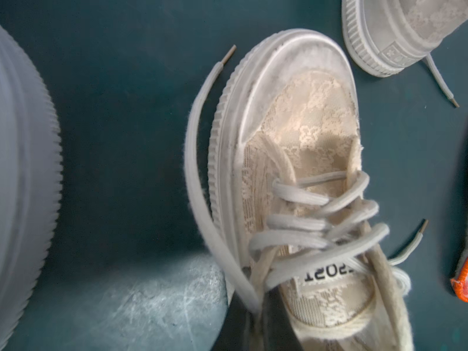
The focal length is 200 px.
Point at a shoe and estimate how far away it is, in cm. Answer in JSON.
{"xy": [288, 227], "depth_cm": 8.7}
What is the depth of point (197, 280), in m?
0.13
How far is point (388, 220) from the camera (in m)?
0.20
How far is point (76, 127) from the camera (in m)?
0.11
